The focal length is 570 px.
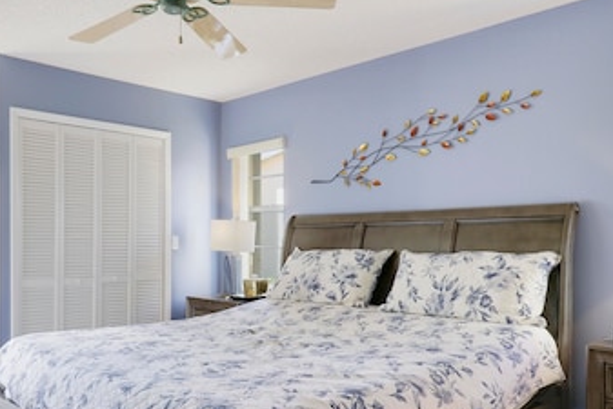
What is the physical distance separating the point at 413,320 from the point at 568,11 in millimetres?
1967

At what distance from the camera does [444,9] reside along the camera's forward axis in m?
3.59

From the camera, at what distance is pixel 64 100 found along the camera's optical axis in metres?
4.38

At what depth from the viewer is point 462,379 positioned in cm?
235

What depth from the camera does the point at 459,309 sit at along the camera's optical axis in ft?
10.6

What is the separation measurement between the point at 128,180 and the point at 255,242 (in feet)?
4.09

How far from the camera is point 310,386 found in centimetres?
193

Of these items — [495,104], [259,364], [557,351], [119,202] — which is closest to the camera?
[259,364]

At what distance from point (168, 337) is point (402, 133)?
2.26 metres

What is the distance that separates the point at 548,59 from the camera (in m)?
3.64

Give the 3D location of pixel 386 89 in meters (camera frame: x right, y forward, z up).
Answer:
(0.55, 4.33, 0.80)

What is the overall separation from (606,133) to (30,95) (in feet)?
12.3

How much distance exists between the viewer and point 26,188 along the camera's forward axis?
4.07m

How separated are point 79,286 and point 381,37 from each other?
2.88 m

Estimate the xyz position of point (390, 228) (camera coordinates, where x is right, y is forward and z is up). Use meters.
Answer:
(0.56, 4.06, -0.18)

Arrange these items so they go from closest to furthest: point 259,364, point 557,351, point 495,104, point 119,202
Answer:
1. point 259,364
2. point 557,351
3. point 495,104
4. point 119,202

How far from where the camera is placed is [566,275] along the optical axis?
129 inches

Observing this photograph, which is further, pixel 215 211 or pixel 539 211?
pixel 215 211

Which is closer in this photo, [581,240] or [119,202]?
[581,240]

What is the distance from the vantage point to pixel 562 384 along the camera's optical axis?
318 centimetres

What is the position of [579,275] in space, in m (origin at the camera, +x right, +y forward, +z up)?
(1.52, 3.41, -0.42)

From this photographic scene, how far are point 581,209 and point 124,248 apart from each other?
3.34 m

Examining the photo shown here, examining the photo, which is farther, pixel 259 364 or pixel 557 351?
pixel 557 351
